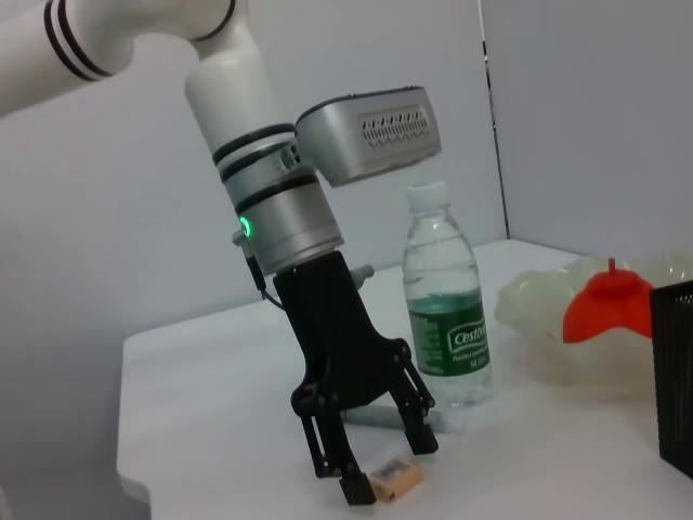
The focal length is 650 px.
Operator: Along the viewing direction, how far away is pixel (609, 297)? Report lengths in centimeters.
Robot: Approximately 53.9 cm.
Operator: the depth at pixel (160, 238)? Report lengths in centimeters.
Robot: Maybe 89.6 cm.
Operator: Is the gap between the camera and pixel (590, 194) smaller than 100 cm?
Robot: yes
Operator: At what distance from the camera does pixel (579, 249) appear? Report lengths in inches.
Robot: It's roughly 34.5 in from the lens.
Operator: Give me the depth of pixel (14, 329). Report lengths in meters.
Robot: Close to 0.860 m.
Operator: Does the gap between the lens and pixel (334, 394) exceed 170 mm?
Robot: yes
